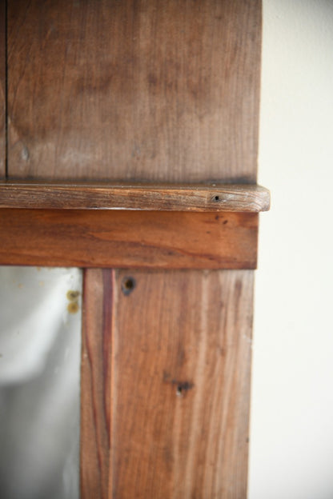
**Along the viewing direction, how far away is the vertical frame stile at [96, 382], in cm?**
42.2 cm.

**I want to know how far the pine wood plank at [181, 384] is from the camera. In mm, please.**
421 mm.

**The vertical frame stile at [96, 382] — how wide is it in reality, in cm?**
2.0 cm.

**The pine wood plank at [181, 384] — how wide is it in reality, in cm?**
9.5 cm.

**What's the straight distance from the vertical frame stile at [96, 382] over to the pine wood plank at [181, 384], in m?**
0.060 m.

